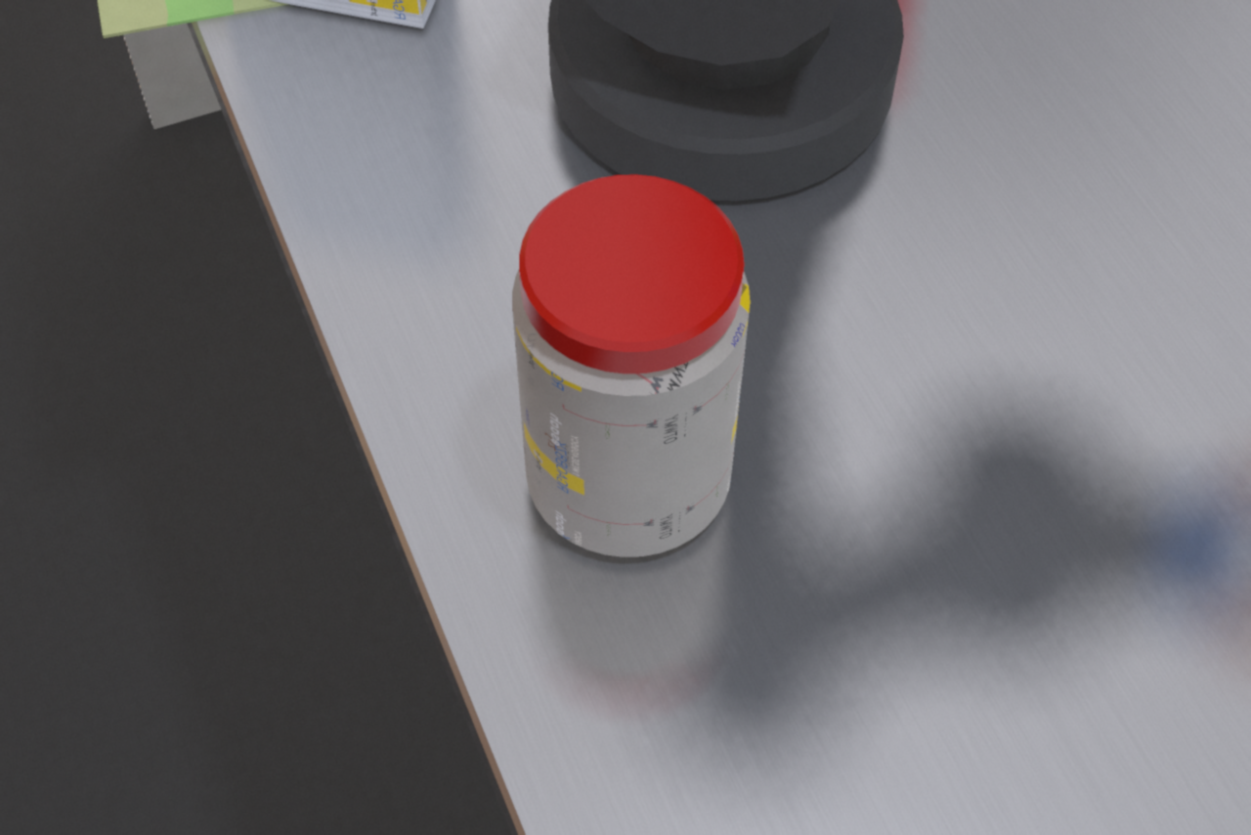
Weighing the spot at pixel (x=850, y=636) against the spot at pixel (x=582, y=109) for camera distance, the nearer is the spot at pixel (x=850, y=636).
Comparing the spot at pixel (x=601, y=162) with the spot at pixel (x=658, y=423), the object at greater depth is the spot at pixel (x=601, y=162).
The jar located at (x=629, y=362) has a depth from the camera of 49.4 cm.
The distance between the camera and the spot at pixel (x=573, y=783) comes out to 54.7 cm.
The camera is separated from the spot at pixel (x=675, y=448) by 53.3 cm.
The spot at pixel (x=556, y=419) appears at a camera distance of 52.9 cm.
The distance separating the spot at pixel (x=850, y=636) and the jar located at (x=629, y=362) is roughly 14.2 cm.
